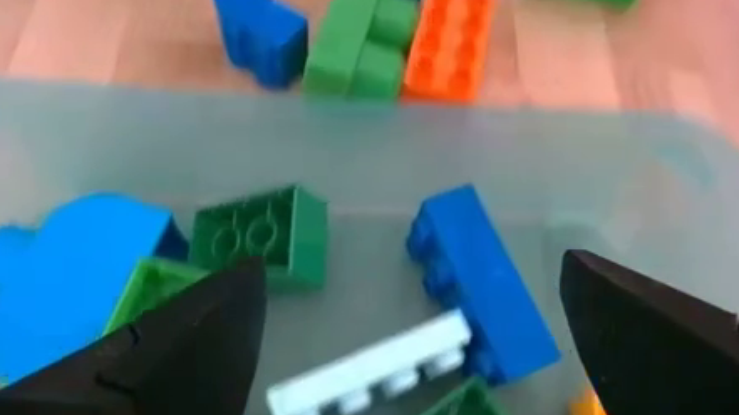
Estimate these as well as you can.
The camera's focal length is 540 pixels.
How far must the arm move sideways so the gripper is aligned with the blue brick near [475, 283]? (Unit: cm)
2.7 centimeters to the right.

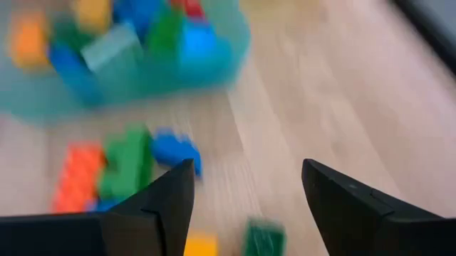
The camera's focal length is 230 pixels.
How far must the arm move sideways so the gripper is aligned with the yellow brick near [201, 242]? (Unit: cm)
3.0 centimeters to the left.

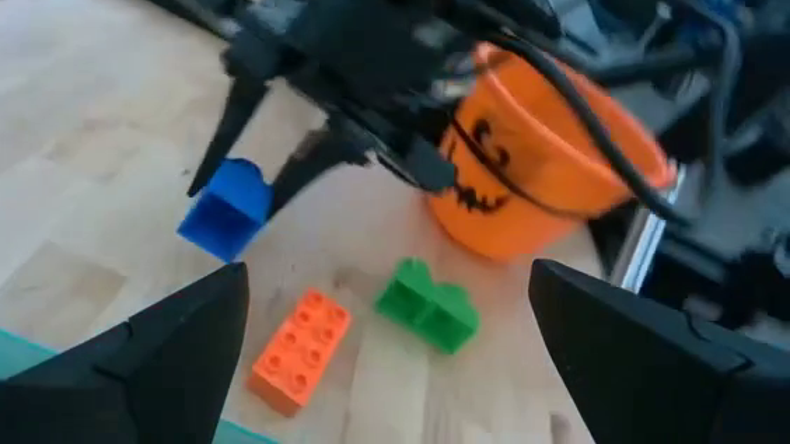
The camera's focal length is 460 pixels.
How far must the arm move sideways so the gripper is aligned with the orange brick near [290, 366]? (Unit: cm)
3.9 centimeters to the left.

